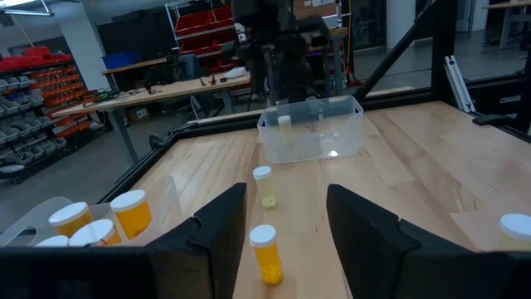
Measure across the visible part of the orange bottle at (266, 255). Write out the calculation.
Real span ≈ 2.2 cm
Edge pixels: (256, 257), (278, 253)
Apparent span = √((278 − 256)² + (257 − 253)²) = 22 px
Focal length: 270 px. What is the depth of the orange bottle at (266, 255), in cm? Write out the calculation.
Distance = focal length × real span / apparent span = 270 × 2.2 / 22 = 27.0 cm
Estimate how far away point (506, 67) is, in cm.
308.5
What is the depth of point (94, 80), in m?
4.67
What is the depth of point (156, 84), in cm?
318.2
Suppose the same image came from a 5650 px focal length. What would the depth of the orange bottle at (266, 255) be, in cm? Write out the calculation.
Distance = focal length × real span / apparent span = 5650 × 2.2 / 22 = 565.0 cm
